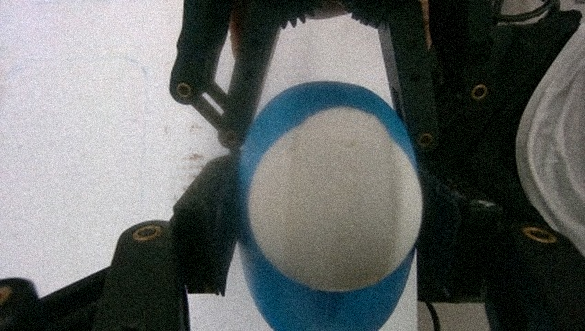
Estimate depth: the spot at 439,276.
3.1 inches

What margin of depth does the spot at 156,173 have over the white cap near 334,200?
10.6 inches

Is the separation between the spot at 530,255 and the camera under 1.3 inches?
no

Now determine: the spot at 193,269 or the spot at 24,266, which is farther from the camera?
the spot at 24,266

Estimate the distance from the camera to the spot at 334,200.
2.5 inches

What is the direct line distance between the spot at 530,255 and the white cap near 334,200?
1.5 inches

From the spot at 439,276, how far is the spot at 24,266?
17.2 inches

